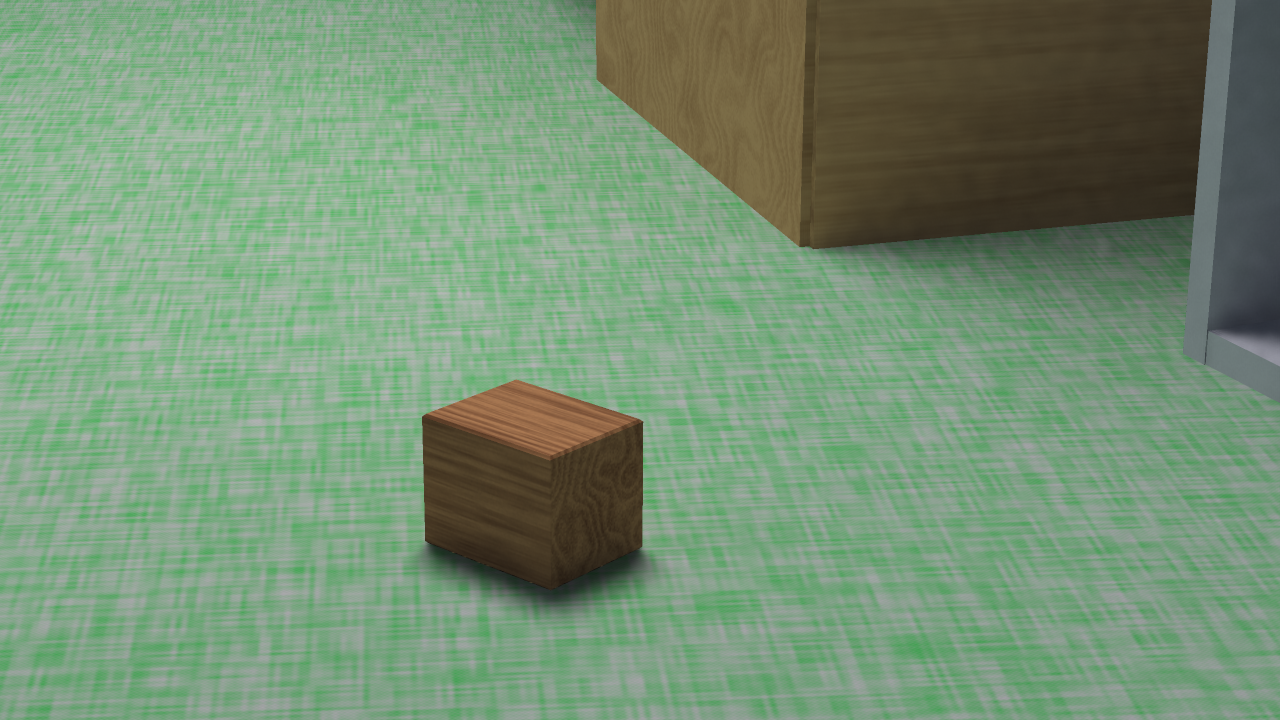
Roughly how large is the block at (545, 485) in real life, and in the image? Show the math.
Physical size ≈ 5.4 cm
Opposite edges: (424, 485), (642, 485)
Size in pixels = 642 - 424 = 218 px
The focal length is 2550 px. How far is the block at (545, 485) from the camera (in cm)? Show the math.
Distance = focal length * physical size / size in pixels = 2550 * 5.4 / 218 = 63.2 cm
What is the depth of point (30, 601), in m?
0.608
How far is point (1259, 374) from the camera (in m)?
0.743
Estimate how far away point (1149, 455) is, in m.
0.698
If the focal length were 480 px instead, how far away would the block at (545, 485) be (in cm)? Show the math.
Distance = focal length * physical size / size in pixels = 480 * 5.4 / 218 = 11.9 cm
